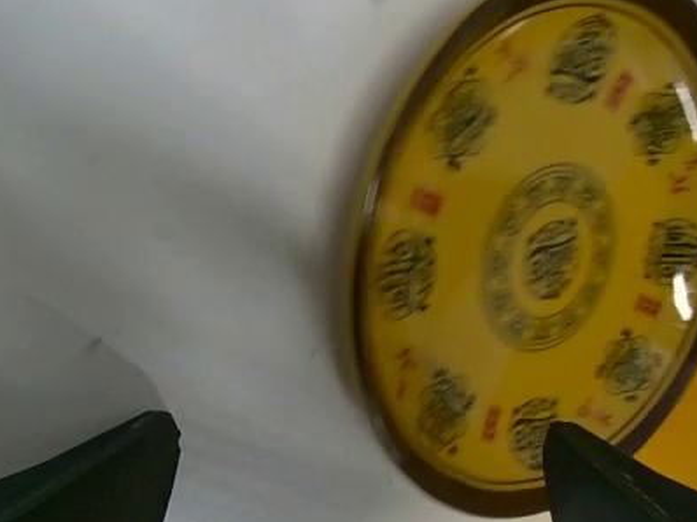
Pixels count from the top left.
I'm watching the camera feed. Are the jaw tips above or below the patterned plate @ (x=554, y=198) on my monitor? Below
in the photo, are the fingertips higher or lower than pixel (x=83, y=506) Higher
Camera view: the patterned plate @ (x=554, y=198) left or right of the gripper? Right
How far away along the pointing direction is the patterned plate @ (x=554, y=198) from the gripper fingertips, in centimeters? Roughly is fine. 7 cm
